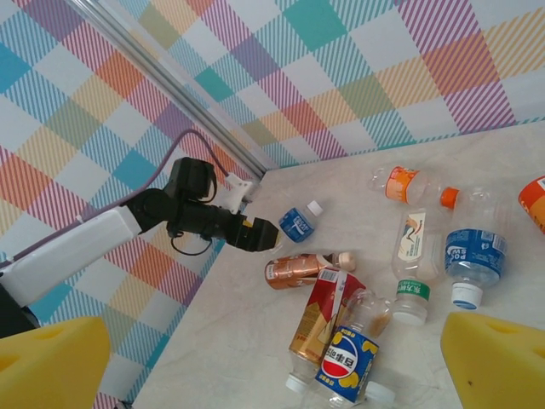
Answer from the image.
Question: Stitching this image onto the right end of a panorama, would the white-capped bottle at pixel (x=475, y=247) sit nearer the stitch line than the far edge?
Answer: no

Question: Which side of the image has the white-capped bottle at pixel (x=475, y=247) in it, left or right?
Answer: right

